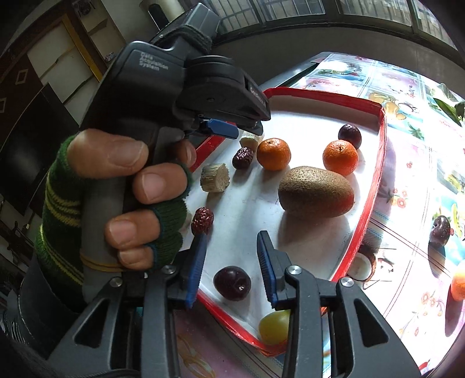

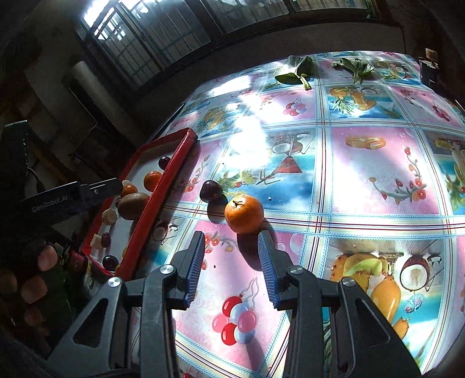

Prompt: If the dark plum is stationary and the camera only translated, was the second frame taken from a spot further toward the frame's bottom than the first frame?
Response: Yes.

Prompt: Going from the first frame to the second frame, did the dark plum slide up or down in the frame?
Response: Up.

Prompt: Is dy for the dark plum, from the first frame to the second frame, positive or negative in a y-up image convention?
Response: Positive.

